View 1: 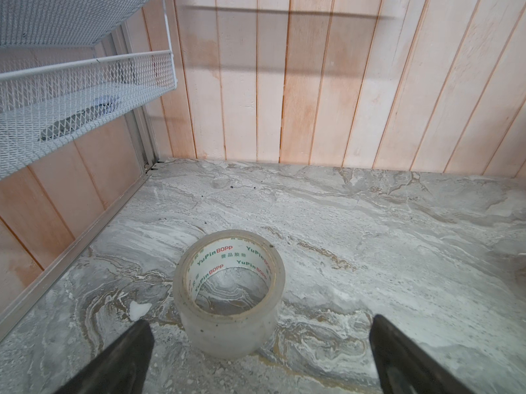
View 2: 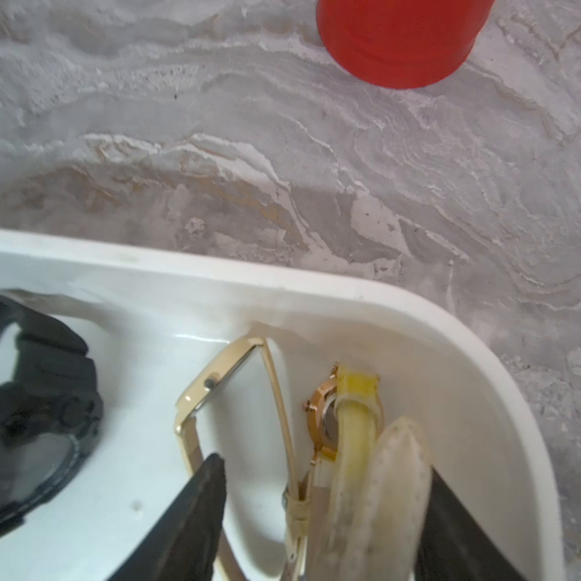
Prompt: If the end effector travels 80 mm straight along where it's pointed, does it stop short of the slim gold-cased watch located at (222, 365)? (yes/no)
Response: No.

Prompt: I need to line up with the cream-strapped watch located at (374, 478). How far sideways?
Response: About 11 mm right, I think.

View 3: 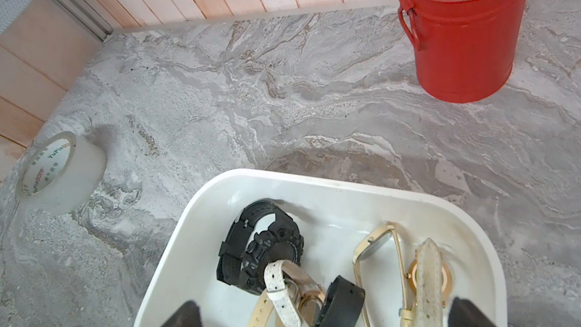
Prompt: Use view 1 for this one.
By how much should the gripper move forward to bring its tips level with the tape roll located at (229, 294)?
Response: About 100 mm along the axis.

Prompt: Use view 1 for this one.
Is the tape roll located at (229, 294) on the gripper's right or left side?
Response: Going by the photo, left.

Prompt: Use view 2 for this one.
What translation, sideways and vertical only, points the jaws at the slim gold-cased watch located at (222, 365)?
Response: The move is 37 mm left and 8 mm up.

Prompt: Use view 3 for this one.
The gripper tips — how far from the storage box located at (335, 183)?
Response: The fingertips are 148 mm from the storage box located at (335, 183).

